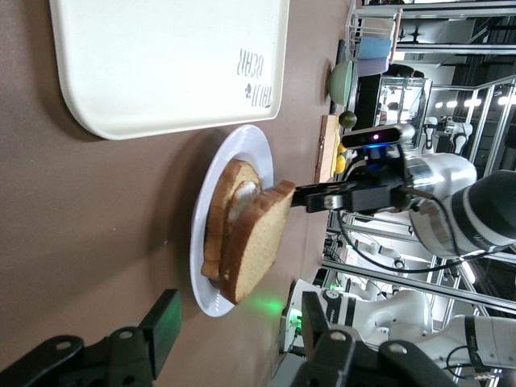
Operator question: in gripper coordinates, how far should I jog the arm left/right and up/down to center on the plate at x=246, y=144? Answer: 6 millimetres left, 104 millimetres up
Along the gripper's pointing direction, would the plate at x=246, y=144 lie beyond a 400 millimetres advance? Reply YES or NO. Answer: NO
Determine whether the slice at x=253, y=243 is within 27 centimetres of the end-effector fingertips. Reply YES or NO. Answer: YES
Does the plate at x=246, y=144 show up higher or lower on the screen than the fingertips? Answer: higher
